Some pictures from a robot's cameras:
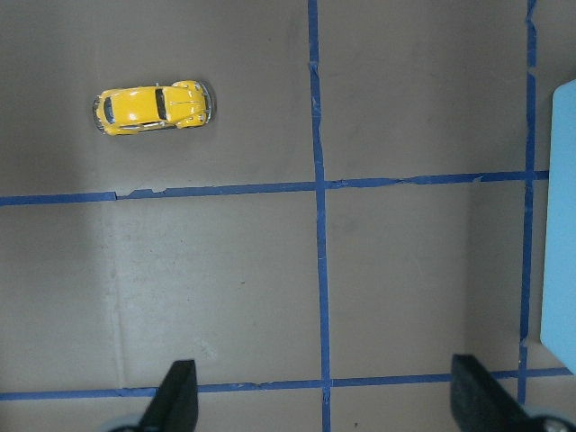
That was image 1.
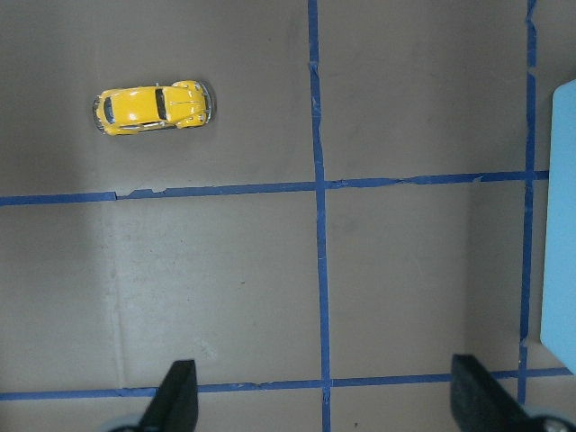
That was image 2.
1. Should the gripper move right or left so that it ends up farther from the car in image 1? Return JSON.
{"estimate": "right"}
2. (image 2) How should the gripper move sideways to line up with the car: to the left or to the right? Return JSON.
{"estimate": "left"}
